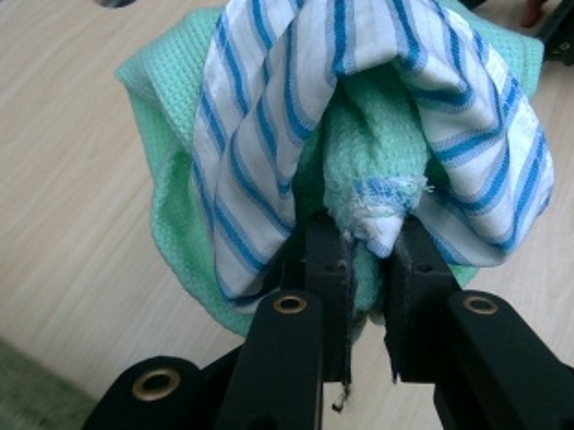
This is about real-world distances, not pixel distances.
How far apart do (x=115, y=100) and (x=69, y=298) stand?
0.16 m

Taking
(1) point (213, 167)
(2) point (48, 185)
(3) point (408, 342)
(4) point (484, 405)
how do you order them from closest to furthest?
(4) point (484, 405)
(3) point (408, 342)
(1) point (213, 167)
(2) point (48, 185)

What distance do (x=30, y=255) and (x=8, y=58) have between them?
0.620 feet

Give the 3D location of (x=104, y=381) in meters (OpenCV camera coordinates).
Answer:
(-0.112, 0.103, 0.258)

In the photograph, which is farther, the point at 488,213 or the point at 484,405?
the point at 488,213

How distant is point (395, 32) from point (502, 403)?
62mm

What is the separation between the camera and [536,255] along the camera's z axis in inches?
10.71

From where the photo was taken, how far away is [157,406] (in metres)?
0.06

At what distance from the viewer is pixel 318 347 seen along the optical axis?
0.199 feet

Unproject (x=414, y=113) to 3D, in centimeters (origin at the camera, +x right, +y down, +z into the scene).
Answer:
(2.9, -2.3, 8.8)

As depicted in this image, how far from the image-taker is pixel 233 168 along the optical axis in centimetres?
9.2

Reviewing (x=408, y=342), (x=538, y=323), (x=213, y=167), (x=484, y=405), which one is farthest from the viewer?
(x=538, y=323)

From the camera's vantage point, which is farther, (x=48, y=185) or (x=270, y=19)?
(x=48, y=185)

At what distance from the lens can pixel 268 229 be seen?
3.69 inches

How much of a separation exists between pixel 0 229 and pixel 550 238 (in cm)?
39.6

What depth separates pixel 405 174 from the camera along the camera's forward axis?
0.285 ft

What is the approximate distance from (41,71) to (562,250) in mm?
442

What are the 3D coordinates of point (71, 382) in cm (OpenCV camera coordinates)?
(-13.2, 10.4, 25.9)

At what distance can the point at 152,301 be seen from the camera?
275 mm

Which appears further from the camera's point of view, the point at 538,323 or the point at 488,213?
the point at 538,323

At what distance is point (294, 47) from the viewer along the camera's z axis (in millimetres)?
77

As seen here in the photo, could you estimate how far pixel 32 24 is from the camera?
1.251 feet

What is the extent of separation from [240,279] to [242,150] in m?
0.03
